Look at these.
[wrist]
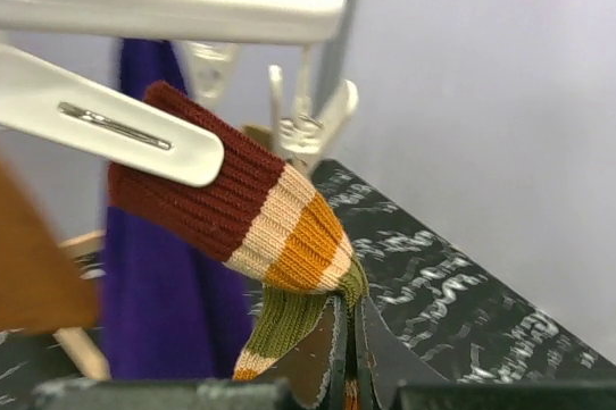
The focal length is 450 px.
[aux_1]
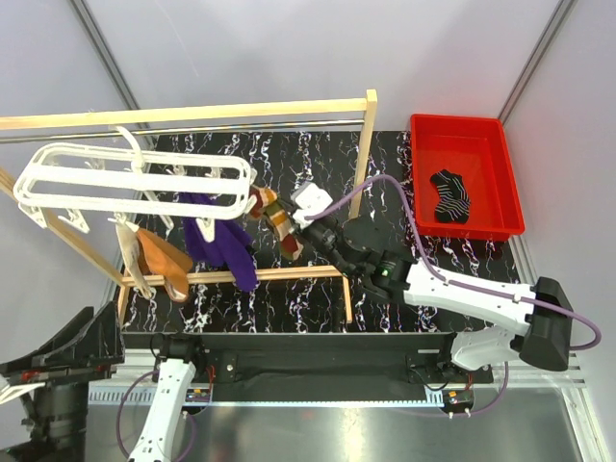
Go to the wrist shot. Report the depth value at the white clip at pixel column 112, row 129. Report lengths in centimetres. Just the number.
11.0

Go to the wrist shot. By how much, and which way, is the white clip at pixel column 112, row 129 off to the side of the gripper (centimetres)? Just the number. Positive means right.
-5.9

